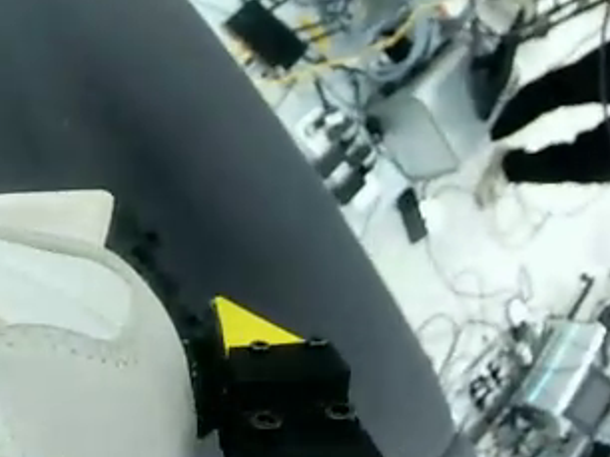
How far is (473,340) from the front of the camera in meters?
1.479

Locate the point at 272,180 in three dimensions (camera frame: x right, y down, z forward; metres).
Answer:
(-0.022, -0.033, 0.287)

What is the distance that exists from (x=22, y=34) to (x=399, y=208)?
1.148 metres

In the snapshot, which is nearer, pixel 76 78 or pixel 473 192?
pixel 76 78

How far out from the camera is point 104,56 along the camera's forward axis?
0.234 meters

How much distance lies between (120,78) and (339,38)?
886mm

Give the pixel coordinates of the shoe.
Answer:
(38, 334)

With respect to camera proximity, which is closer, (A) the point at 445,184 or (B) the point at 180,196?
(B) the point at 180,196

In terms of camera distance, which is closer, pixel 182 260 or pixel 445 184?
pixel 182 260

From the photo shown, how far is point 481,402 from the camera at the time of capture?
1.489 m

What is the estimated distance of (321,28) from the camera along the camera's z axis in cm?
99.2

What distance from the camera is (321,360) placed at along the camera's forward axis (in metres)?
0.099

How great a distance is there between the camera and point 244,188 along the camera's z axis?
10.95 inches

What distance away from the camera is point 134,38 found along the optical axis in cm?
24.2

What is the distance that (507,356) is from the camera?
1.562 m

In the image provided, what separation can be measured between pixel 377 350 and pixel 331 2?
90.1 centimetres

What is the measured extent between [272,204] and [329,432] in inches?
8.57

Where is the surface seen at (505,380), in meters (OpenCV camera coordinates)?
(0.871, 0.652, 1.551)
